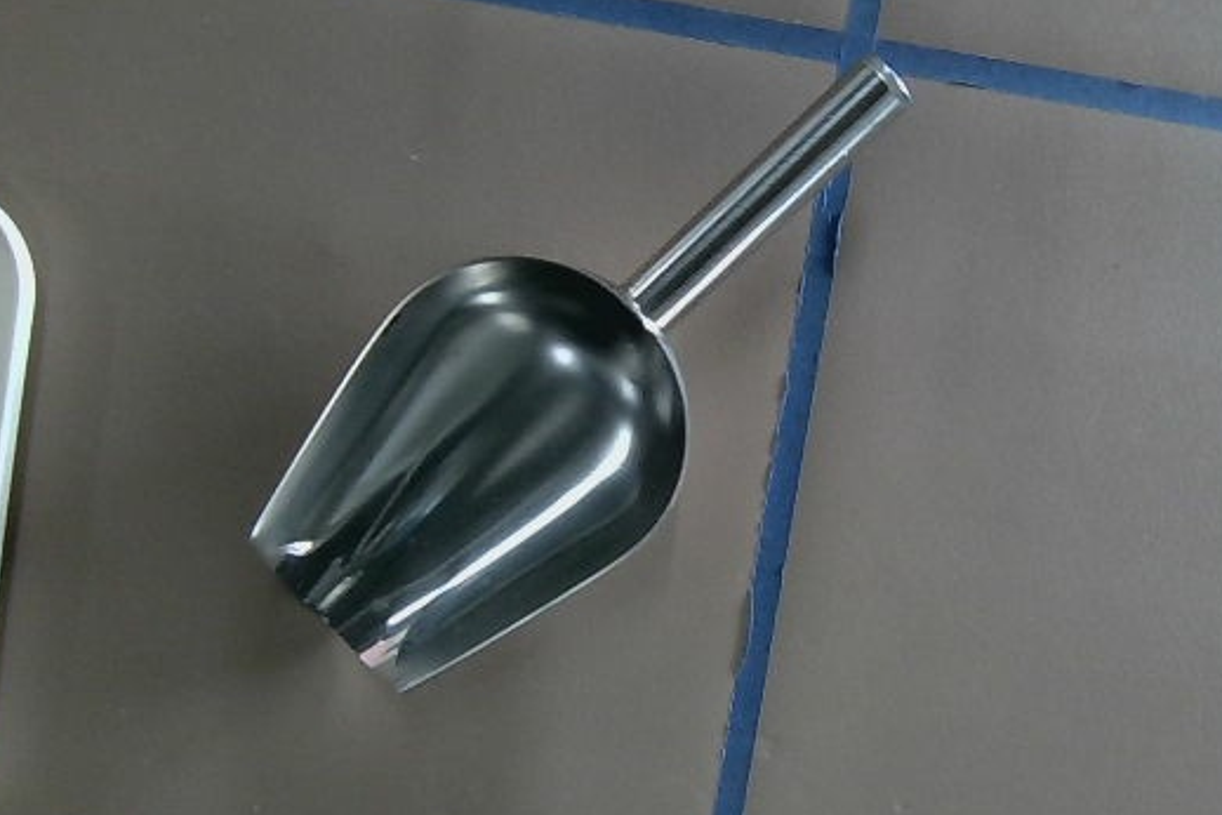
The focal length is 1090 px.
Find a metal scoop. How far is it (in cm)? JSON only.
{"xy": [495, 453], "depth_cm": 33.4}
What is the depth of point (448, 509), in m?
0.337
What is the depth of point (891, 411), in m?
0.370
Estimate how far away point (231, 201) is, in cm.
35.6
